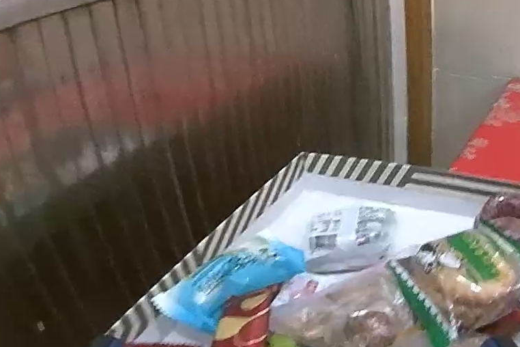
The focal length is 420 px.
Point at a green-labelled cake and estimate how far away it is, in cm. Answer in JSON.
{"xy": [471, 274], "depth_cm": 18.1}
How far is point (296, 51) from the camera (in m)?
0.473
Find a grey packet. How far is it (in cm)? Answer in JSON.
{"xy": [349, 229], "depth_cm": 27.9}
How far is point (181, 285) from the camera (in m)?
0.223
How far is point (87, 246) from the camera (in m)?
0.296
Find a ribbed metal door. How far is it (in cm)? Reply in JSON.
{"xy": [69, 130], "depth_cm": 26.3}
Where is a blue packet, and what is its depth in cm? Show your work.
Position in the image: (233, 284)
Endpoints: (174, 320), (288, 244)
Size in pixels = sqrt((288 - 174)^2 + (320 - 244)^2) = 137 px
True size: about 7.8 cm
Distance from the camera = focal length * true size / size in pixels = 420 * 7.8 / 137 = 23.9 cm
